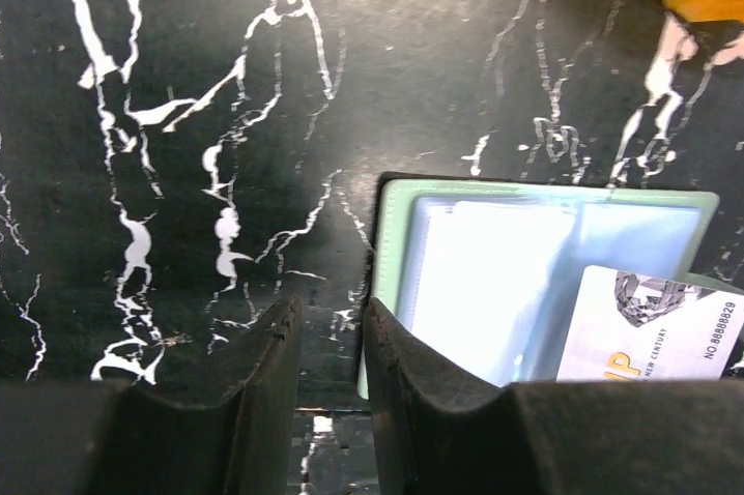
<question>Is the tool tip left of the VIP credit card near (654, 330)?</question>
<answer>Yes.</answer>
